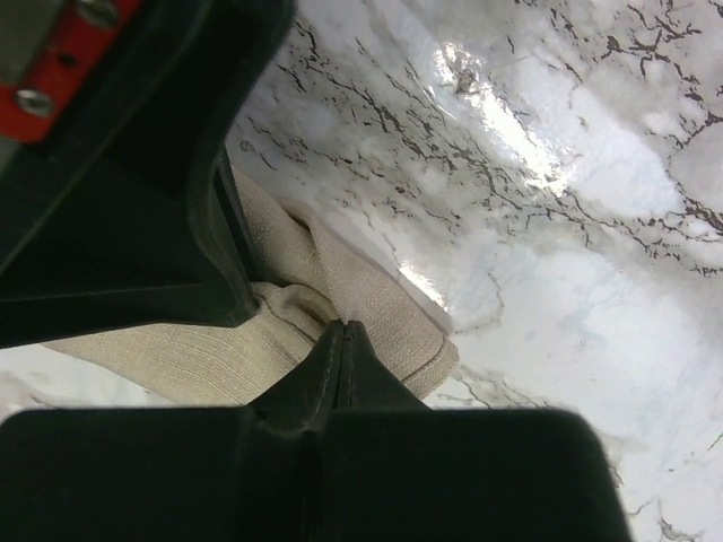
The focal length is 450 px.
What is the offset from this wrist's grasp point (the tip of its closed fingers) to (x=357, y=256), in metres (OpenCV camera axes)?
(0.004, -0.025, 0.007)

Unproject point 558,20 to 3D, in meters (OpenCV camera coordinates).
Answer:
(0.055, -0.072, 0.124)

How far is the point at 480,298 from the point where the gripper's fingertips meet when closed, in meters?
0.054

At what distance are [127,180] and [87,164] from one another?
0.027 m

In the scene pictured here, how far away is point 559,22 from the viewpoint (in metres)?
0.124

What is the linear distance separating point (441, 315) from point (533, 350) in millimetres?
42

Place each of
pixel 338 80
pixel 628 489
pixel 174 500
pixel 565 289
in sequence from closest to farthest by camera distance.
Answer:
pixel 174 500, pixel 338 80, pixel 565 289, pixel 628 489

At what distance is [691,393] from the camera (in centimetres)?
19.0

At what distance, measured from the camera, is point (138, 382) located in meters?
0.158

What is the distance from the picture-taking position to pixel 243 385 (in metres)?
0.156

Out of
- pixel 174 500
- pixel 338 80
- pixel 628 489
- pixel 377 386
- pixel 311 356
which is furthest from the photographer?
pixel 628 489

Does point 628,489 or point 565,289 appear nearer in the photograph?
point 565,289

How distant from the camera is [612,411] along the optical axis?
0.639 feet

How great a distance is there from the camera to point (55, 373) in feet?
0.612

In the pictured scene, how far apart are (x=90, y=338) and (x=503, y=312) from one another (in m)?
0.146

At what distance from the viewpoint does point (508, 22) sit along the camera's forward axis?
125 millimetres

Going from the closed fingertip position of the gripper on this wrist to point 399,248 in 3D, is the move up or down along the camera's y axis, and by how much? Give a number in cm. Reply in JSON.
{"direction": "up", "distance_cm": 2.8}

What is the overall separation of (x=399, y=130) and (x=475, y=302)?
7.0 cm

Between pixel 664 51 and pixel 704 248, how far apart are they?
72 mm

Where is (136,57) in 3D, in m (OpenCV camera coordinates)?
(-0.018, -0.017, 0.034)

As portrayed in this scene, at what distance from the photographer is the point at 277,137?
14.0cm

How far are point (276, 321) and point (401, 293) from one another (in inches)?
1.75

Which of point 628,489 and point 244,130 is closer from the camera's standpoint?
point 244,130

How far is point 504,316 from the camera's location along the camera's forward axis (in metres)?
0.172

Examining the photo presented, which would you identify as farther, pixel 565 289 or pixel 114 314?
pixel 565 289

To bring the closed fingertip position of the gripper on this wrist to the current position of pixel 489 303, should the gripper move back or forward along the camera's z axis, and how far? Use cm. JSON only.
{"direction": "forward", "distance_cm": 1.9}

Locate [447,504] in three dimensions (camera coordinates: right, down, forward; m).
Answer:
(0.006, 0.016, 0.030)
